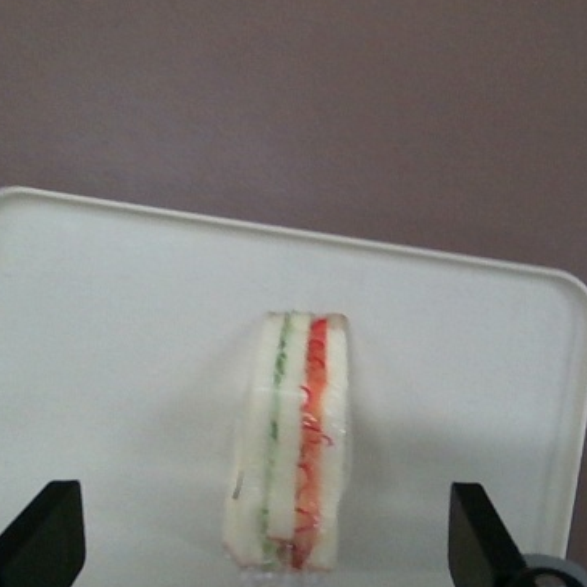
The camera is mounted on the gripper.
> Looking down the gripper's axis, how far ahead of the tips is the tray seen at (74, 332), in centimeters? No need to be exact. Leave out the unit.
20
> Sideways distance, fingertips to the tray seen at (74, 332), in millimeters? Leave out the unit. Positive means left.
129
